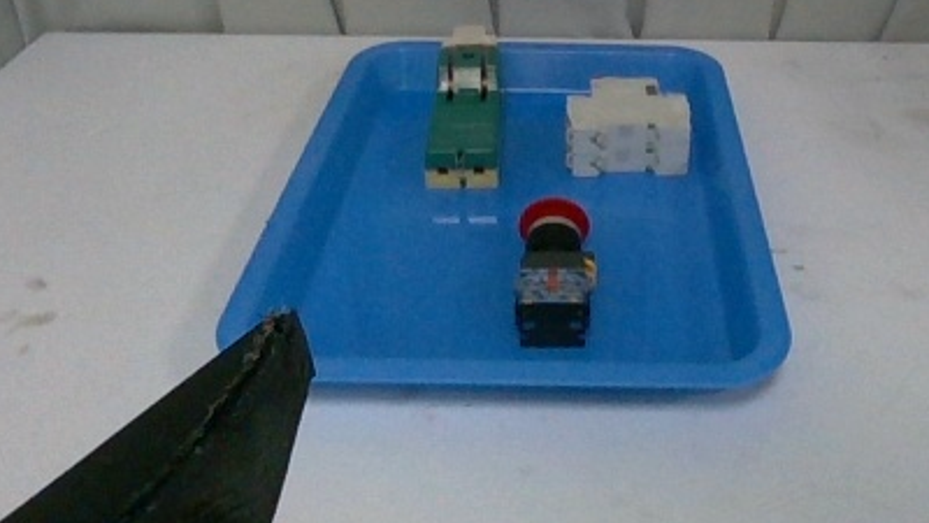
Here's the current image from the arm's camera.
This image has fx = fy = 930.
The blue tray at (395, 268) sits 44 cm from the gripper's fingertips.
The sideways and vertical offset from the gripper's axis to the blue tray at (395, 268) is 11 cm left and 26 cm down.
